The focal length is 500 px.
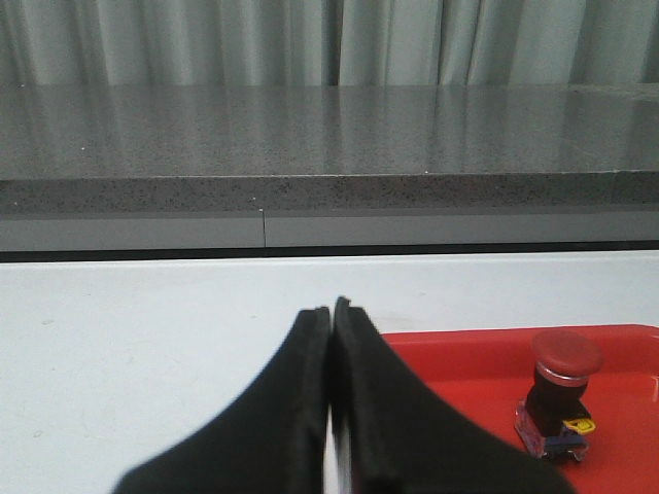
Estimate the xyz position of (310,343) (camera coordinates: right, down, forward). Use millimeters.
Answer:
(-4, 24, 102)

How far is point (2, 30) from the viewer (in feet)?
3.299

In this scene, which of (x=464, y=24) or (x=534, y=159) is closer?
(x=534, y=159)

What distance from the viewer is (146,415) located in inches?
14.03

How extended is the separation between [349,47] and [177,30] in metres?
0.344

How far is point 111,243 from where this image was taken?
56.5 centimetres

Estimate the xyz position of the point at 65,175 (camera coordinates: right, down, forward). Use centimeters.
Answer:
(-27.8, -5.1, 53.5)

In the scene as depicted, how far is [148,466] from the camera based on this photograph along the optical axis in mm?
62

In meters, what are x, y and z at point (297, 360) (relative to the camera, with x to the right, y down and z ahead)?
(-0.006, 0.025, 0.094)

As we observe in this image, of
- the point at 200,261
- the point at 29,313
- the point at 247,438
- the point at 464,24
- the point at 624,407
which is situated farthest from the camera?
the point at 464,24

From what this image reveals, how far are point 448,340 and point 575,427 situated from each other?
0.348 ft

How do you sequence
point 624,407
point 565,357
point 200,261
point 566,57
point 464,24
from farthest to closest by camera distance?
point 566,57
point 464,24
point 200,261
point 624,407
point 565,357

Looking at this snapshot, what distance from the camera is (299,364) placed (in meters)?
0.091

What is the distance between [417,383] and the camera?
83 millimetres

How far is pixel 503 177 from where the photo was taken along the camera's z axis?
53.8cm

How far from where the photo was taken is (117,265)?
55.6 cm

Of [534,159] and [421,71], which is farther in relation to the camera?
[421,71]

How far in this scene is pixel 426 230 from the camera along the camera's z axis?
577 millimetres

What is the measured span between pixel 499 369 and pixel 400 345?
78mm

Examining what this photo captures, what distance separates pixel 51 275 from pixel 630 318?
1.864 ft

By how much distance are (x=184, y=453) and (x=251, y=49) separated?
1.031 meters

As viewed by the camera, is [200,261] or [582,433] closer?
[582,433]
